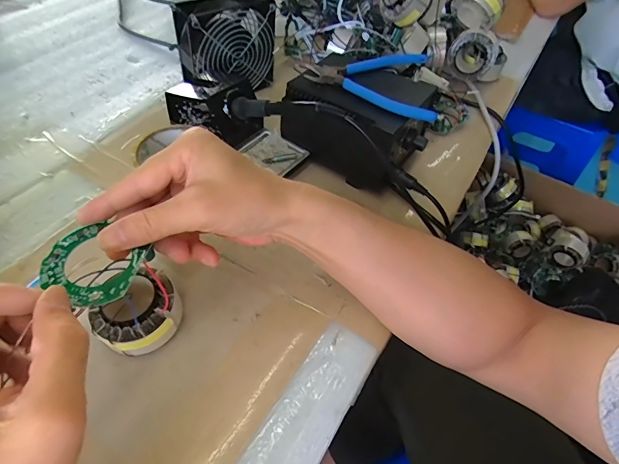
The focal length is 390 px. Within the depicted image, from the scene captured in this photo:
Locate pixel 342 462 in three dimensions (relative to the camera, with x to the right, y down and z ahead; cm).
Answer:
(6.7, 46.0, 76.8)

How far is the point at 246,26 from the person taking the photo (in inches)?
18.84

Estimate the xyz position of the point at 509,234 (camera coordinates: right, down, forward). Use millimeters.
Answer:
(465, 5, 896)

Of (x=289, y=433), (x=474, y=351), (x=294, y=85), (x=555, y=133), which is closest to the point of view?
(x=289, y=433)

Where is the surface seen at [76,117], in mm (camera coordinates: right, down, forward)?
(-295, -145, 489)

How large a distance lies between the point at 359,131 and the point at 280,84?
0.254 m

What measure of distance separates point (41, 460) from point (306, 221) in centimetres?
19.4

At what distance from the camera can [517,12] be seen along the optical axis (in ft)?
2.690

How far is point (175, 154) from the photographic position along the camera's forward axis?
261mm

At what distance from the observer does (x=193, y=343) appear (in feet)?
1.058

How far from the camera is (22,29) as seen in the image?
618mm

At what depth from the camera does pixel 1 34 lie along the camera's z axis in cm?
60.3

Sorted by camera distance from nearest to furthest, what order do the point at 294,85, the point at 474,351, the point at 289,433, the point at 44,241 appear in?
the point at 289,433, the point at 474,351, the point at 44,241, the point at 294,85

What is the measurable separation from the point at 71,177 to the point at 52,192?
0.084 feet

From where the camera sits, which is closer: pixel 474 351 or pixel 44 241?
pixel 474 351

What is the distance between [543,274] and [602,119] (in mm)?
538

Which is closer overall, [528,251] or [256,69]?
[256,69]

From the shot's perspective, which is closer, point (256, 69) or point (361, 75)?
point (361, 75)

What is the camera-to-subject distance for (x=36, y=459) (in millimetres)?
159

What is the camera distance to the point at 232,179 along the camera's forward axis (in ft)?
0.832

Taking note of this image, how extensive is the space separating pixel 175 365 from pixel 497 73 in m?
0.621

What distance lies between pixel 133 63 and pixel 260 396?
52.8cm

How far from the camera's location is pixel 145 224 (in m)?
0.245
